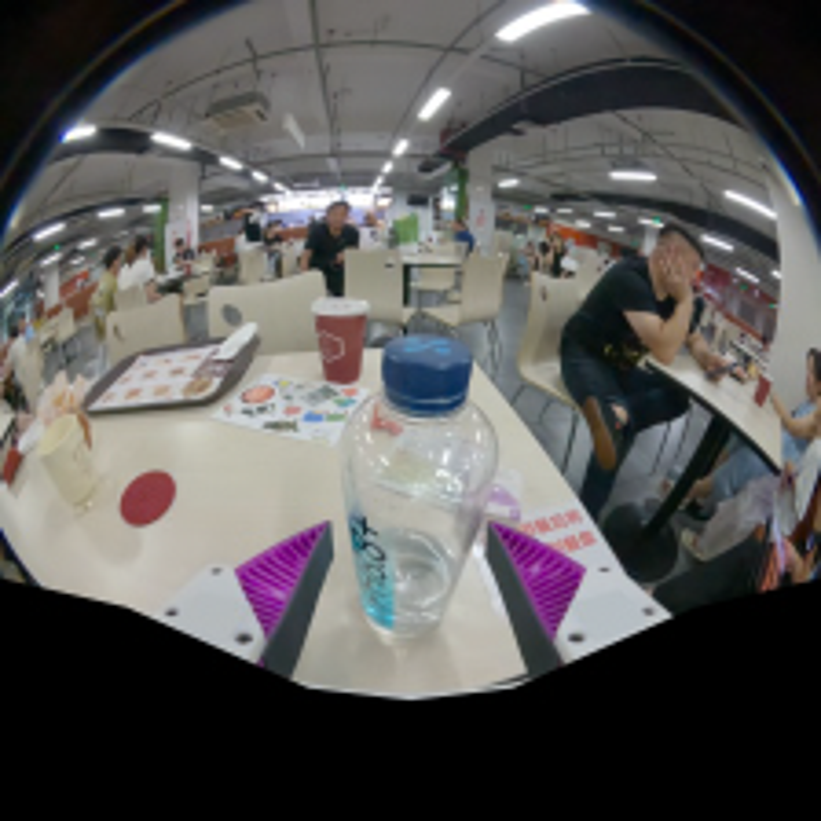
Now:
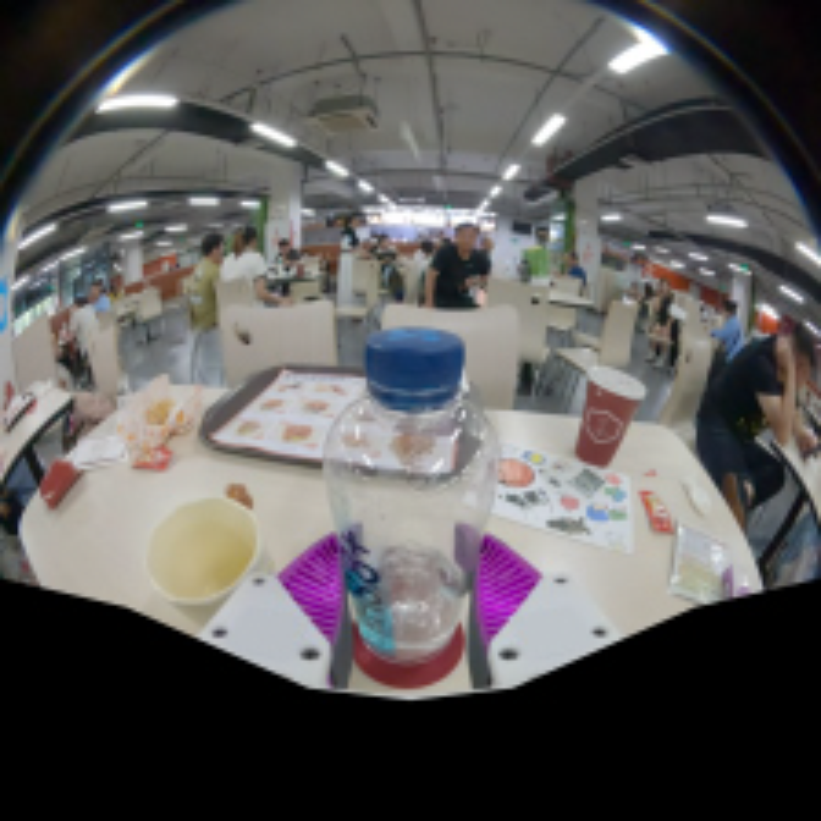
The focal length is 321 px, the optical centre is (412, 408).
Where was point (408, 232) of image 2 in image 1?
[305, 217]
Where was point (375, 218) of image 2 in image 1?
[272, 206]
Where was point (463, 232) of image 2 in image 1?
[335, 211]
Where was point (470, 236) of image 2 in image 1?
[342, 214]
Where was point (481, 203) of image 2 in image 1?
[376, 180]
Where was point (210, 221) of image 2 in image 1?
[118, 231]
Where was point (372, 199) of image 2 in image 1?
[267, 188]
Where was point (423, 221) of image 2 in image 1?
[319, 204]
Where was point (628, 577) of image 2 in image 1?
[318, 464]
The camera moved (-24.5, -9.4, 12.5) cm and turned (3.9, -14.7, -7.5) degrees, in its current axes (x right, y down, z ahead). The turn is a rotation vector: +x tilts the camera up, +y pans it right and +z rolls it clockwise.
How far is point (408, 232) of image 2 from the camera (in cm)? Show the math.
Same point in image 1: (305, 217)
Lens distortion: too large to triangulate
Depth by eye ~ 651.6 cm
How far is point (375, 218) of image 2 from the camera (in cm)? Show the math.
Same point in image 1: (272, 206)
Lens distortion: too large to triangulate
Depth by eye ~ 649.4 cm
